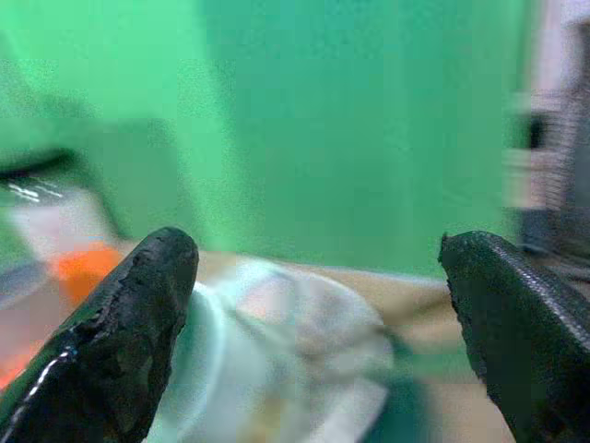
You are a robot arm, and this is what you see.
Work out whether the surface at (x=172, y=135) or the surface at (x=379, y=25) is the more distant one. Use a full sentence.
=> Between the surface at (x=172, y=135) and the surface at (x=379, y=25), the more distant from the lens is the surface at (x=172, y=135).
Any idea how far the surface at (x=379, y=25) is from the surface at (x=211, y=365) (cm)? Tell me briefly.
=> Straight-line distance, the surface at (x=379, y=25) to the surface at (x=211, y=365): 23.9cm.
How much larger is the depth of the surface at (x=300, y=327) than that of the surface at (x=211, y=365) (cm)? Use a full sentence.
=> The front-to-back separation from the surface at (x=211, y=365) back to the surface at (x=300, y=327) is 9.6cm.
